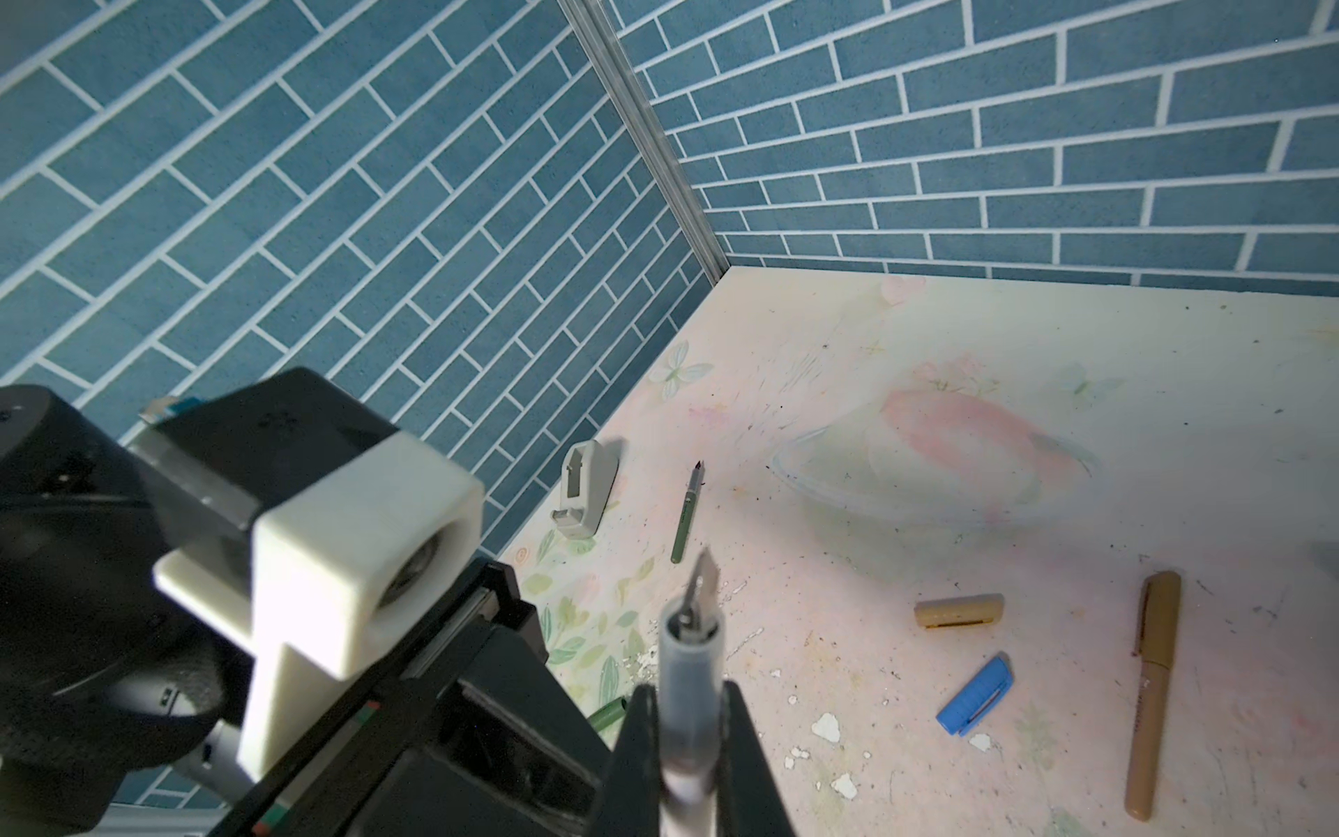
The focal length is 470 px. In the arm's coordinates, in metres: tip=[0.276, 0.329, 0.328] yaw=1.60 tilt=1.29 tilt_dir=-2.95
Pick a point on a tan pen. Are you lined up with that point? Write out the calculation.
Tan pen: at (1160, 605)
Going straight down, the gripper lands: below the image
Offset right in the image ≈ 0.177 m
Offset up in the image ≈ 0.106 m
Image right, in the arm's axes = (cos(yaw), sin(yaw)) = (cos(1.60), sin(1.60)) = (-0.029, 1.000)
Image up, in the arm's axes = (-sin(yaw), cos(yaw)) = (-1.000, -0.029)
Move = offset right × image right + offset up × image up = 0.177 × (-0.029, 1.000) + 0.106 × (-1.000, -0.029) = (-0.111, 0.174) m
Goal = tip + move = (0.276, 0.329) + (-0.111, 0.174) = (0.165, 0.503) m
Length of the move = √((-0.111)² + 0.174²) = 0.206 m
Lined up (within 0.02 m)? 0.206 ≥ 0.02, so no
